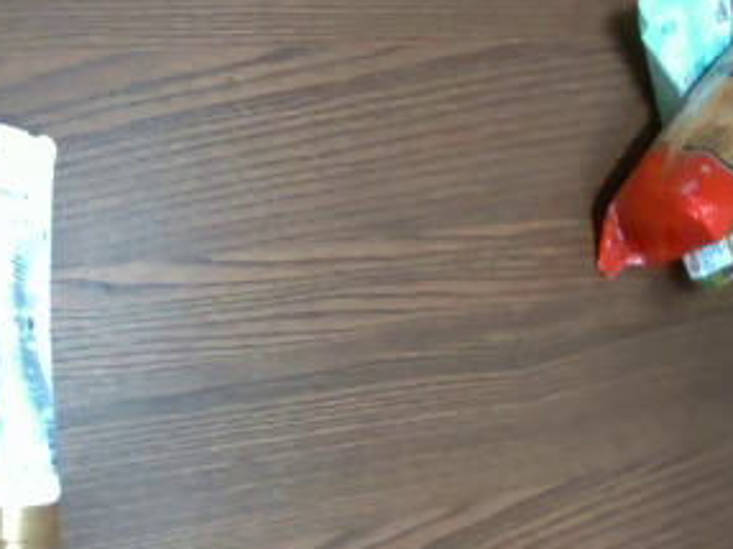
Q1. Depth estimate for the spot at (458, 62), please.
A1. 0.559 meters.

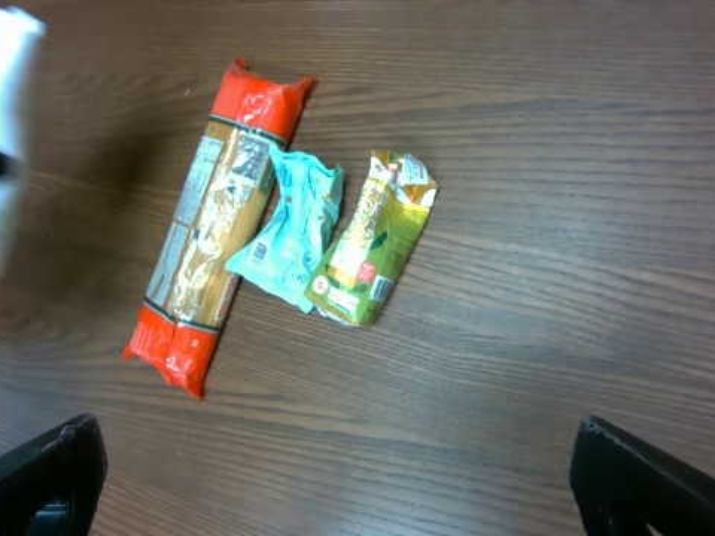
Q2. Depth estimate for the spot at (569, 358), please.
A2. 0.362 meters.

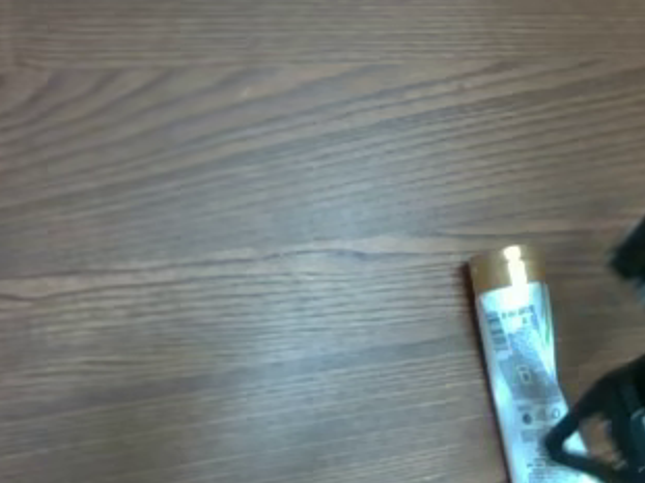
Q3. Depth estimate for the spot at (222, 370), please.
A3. 0.423 meters.

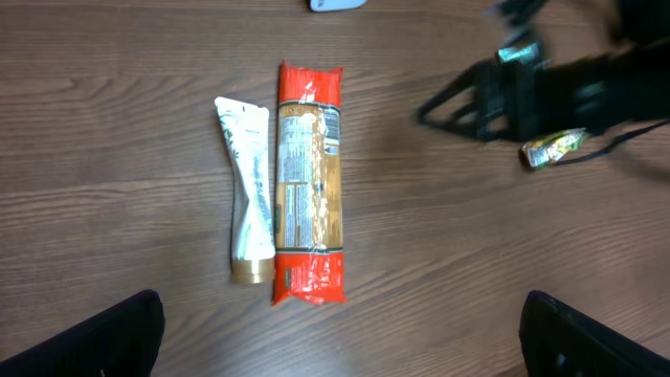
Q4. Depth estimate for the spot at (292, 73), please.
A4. 0.426 meters.

